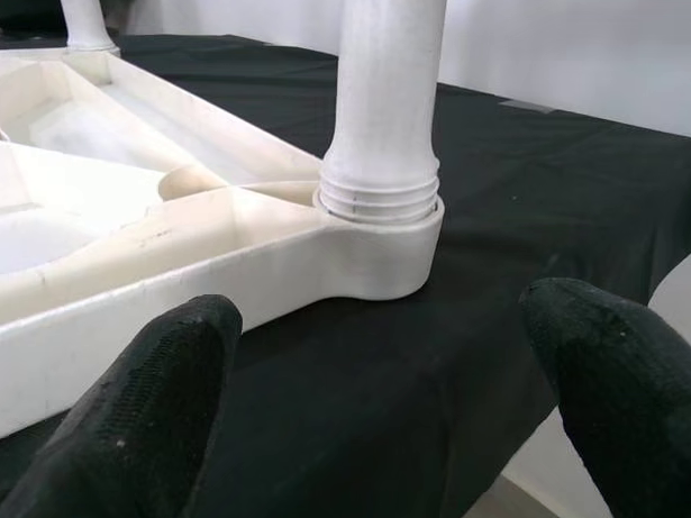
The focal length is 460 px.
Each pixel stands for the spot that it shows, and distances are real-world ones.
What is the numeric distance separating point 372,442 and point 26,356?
10.6 cm

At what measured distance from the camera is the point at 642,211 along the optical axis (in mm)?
329

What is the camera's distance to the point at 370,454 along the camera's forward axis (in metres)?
0.152

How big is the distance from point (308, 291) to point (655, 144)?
45.0 cm

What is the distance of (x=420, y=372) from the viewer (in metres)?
0.174

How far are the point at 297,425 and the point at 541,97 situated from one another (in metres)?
0.574

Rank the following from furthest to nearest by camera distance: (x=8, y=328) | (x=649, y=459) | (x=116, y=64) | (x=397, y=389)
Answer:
(x=116, y=64), (x=397, y=389), (x=8, y=328), (x=649, y=459)

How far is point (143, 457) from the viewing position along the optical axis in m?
0.060

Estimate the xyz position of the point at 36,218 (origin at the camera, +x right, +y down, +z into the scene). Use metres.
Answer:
(-0.167, -0.022, 0.250)

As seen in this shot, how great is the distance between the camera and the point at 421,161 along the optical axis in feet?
0.604

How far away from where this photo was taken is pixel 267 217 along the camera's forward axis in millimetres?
201

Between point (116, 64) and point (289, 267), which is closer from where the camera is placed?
point (289, 267)

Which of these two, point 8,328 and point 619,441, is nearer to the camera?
point 619,441

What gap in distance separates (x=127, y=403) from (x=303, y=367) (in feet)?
0.360

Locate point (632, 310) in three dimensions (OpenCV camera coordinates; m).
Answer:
(0.048, 0.009, 0.075)

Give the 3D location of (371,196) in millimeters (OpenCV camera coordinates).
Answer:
(10, -25, 180)

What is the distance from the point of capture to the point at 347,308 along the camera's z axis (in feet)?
0.660

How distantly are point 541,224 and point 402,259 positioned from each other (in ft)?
0.445

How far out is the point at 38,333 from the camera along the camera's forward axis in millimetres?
127

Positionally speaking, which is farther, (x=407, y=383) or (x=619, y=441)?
(x=407, y=383)

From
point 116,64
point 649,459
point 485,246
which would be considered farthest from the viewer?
point 116,64

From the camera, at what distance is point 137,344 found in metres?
0.076

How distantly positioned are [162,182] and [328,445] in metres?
0.146
